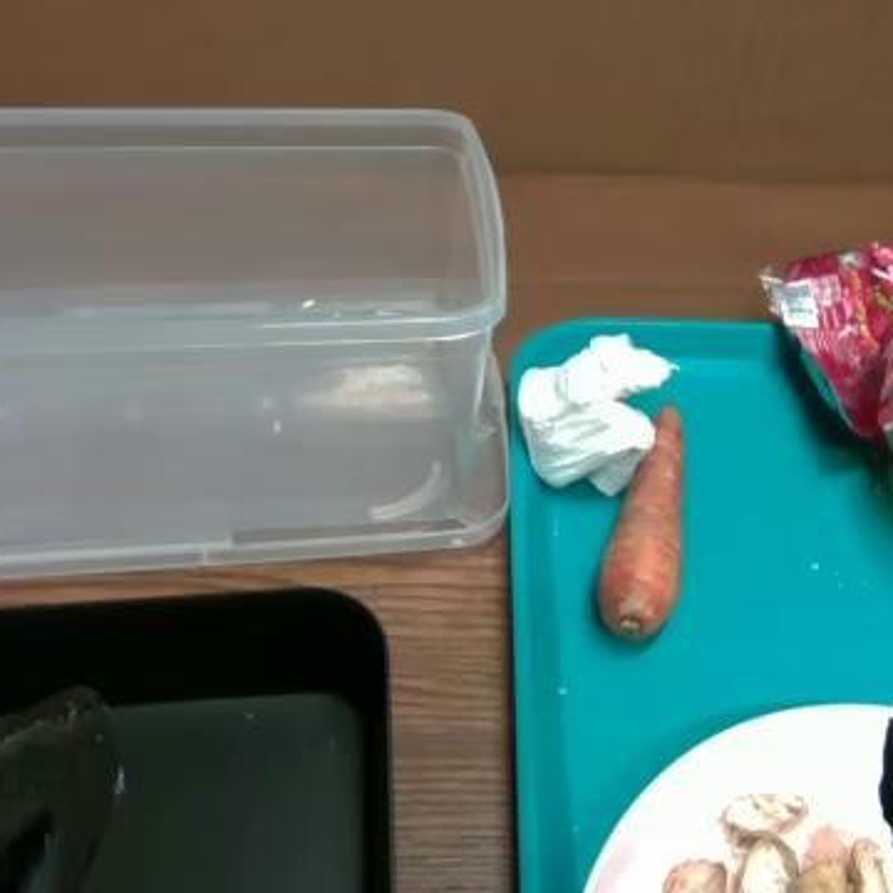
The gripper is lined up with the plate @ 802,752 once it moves 88 mm right and 111 mm down.
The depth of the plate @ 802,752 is 235 mm.
